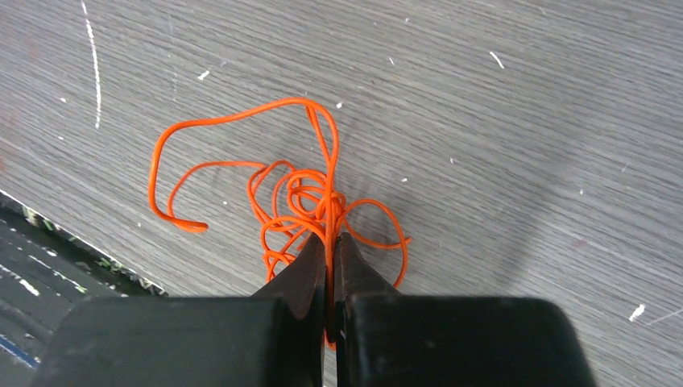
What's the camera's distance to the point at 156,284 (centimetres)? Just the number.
18.8
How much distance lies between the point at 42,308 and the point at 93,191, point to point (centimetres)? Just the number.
7.4
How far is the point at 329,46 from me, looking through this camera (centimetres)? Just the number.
17.7
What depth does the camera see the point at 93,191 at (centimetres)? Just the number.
19.9
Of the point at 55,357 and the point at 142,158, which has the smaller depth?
point at 55,357
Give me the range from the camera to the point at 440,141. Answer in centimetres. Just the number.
16.4
